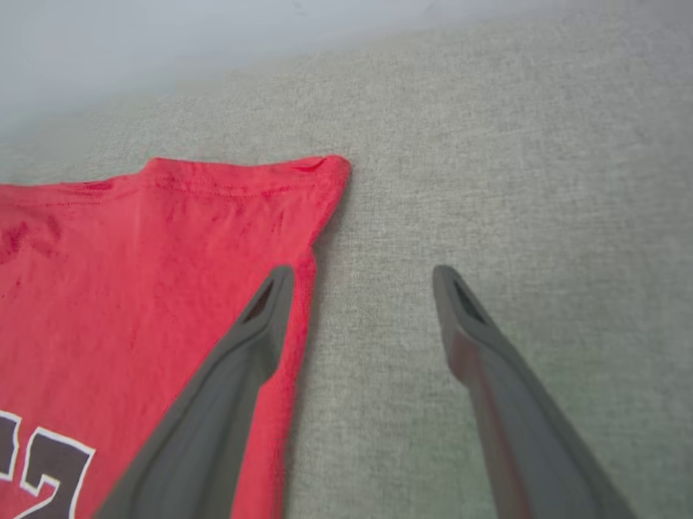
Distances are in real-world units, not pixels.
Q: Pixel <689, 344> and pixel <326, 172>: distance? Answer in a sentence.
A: Pixel <689, 344> and pixel <326, 172> are 0.162 m apart.
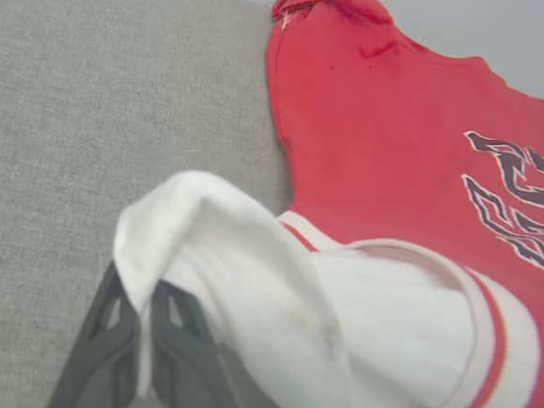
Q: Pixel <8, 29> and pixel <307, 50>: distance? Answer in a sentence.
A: Pixel <8, 29> and pixel <307, 50> are 0.204 m apart.
